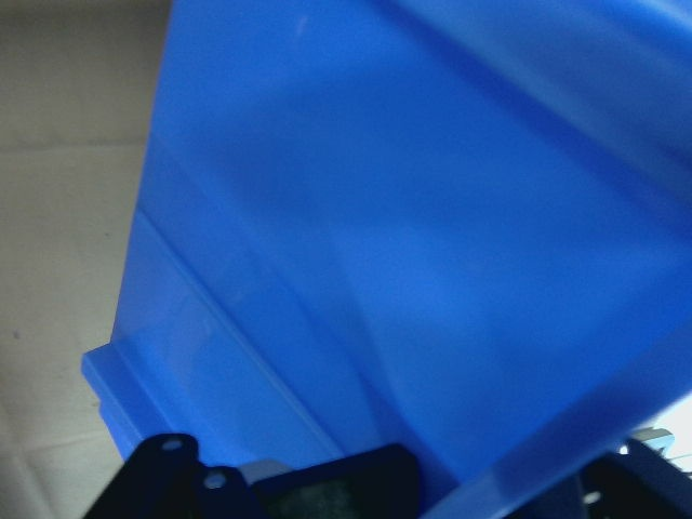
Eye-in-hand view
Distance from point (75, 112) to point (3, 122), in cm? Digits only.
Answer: 3.7
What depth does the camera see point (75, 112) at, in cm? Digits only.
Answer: 28.1
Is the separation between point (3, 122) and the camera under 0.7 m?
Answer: Yes.
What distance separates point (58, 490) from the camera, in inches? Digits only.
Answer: 16.8
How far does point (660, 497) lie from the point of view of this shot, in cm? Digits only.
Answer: 9.6
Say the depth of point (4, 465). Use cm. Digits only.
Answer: 39.7
